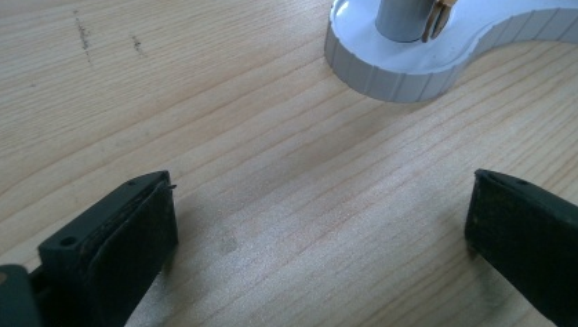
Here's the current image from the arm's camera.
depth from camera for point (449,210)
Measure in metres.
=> 0.098
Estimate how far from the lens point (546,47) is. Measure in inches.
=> 5.2
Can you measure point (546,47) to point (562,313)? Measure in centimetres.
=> 12.2
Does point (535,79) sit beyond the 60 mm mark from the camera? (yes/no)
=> Yes.
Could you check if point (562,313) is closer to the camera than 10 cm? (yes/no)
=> Yes.
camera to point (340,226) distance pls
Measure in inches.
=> 3.8
